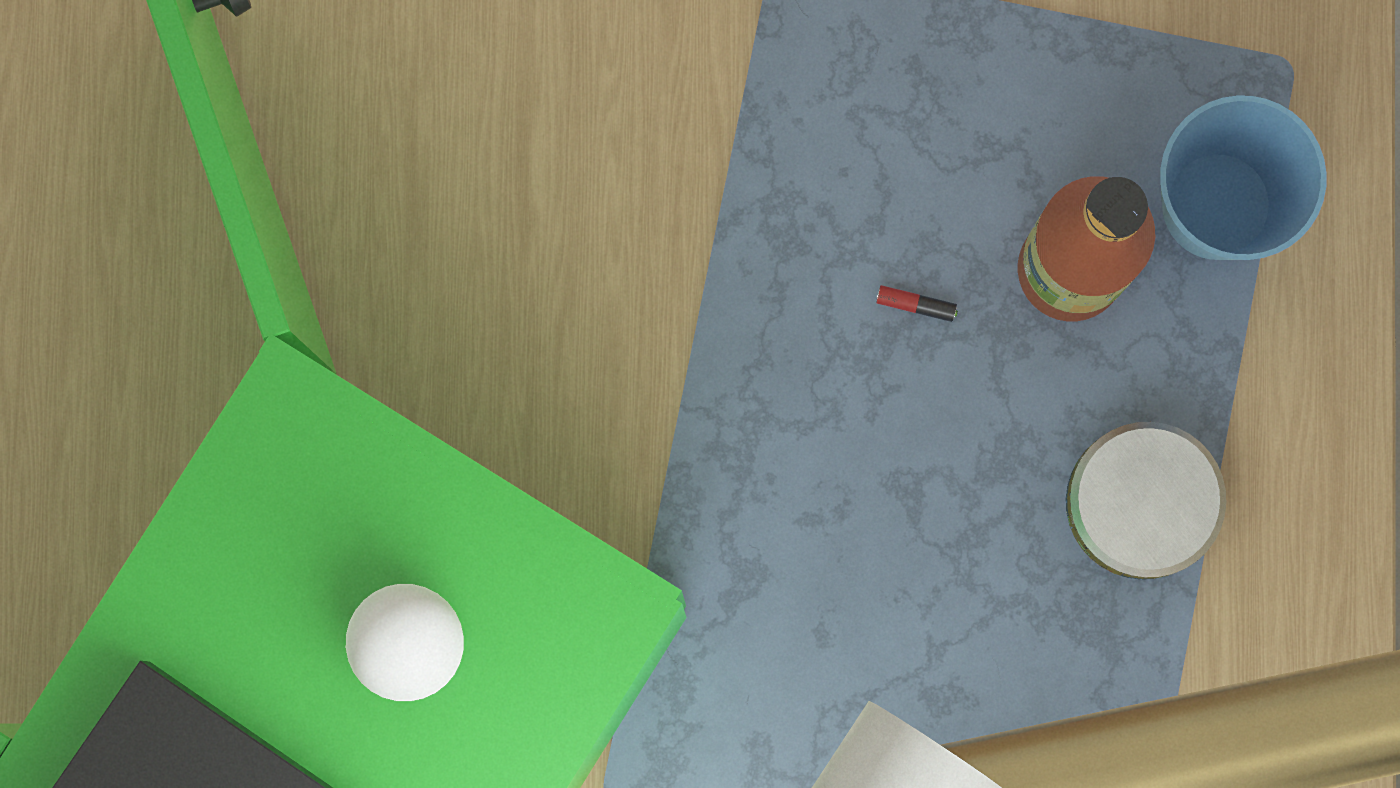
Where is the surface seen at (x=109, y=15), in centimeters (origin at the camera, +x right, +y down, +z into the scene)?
(-33.2, -21.3, 198.6)

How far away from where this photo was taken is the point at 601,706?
1.729 m

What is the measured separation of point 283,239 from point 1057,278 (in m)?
0.421

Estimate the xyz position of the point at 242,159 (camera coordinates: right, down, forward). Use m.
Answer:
(-0.237, -0.122, 1.831)

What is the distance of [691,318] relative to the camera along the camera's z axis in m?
1.967

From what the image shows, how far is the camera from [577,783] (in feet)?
6.053

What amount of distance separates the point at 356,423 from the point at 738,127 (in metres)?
0.342

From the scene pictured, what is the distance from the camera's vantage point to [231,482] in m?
1.741

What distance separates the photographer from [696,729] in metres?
1.943

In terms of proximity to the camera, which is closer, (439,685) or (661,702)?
(439,685)

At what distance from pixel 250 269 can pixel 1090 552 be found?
1.616 ft

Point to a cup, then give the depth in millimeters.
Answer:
(1241, 179), 1966 millimeters

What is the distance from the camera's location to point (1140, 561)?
1.915 m

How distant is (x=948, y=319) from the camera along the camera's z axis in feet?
6.417

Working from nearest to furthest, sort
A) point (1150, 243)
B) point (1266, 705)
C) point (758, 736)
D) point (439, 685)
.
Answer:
point (1266, 705)
point (439, 685)
point (1150, 243)
point (758, 736)

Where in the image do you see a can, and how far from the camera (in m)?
(1146, 500), 1.918 m

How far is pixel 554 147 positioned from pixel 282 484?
0.324m

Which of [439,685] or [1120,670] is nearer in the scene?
[439,685]

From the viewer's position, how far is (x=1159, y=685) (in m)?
1.944
